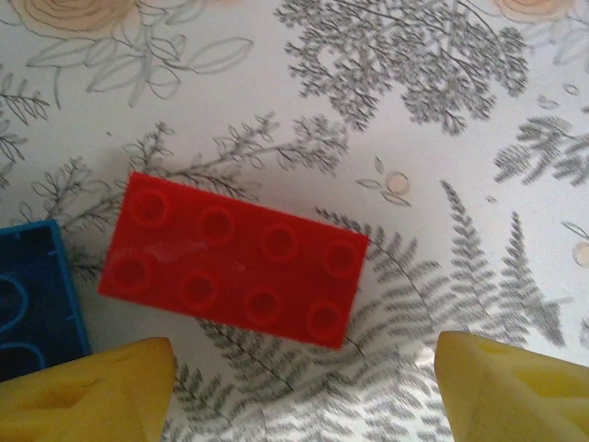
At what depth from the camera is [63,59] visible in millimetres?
103

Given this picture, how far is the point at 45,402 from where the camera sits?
6.9cm

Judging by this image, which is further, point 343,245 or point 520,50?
point 520,50

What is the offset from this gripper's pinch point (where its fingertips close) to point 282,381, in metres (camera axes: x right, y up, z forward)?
(-0.006, -0.016, 0.018)

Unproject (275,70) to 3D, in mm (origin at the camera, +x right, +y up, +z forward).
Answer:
(-7, 47, 111)

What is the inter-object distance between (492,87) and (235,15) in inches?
3.46

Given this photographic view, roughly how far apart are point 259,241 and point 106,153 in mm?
55

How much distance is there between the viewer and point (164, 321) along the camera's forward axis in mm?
107

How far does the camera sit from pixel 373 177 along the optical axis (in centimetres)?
11.5

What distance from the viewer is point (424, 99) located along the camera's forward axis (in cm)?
11.7

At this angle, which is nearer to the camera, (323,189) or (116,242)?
(116,242)

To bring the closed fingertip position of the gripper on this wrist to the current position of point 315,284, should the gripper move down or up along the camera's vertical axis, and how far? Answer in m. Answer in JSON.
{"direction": "up", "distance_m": 0.018}

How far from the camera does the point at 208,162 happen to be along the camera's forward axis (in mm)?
109

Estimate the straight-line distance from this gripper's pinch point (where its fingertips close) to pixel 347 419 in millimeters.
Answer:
39

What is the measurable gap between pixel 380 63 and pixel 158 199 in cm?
8.1

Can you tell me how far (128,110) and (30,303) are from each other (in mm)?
61

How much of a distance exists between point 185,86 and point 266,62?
0.085 feet

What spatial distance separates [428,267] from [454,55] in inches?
2.79

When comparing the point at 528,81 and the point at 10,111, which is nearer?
the point at 10,111

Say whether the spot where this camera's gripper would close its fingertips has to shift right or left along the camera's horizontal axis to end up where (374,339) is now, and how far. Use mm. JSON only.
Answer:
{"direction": "right", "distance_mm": 23}

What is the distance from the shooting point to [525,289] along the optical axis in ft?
0.40

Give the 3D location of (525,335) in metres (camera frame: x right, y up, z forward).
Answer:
(0.079, -0.039, 0.122)

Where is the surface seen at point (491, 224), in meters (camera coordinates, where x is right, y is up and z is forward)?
(0.066, -0.001, 0.121)

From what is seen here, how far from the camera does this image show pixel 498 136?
0.396ft

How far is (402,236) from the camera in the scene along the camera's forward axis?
0.382 ft
